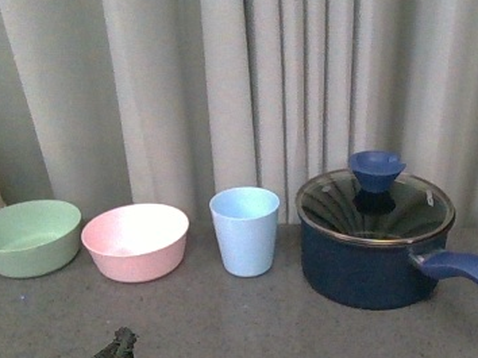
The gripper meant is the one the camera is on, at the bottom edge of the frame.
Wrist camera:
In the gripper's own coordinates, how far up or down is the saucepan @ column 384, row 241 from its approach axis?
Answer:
It's 18.9 centimetres down in the gripper's frame.
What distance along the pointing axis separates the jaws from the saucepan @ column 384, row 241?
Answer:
Looks like 36.0 centimetres.
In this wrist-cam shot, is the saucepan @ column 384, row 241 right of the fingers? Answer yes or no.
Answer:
Yes.
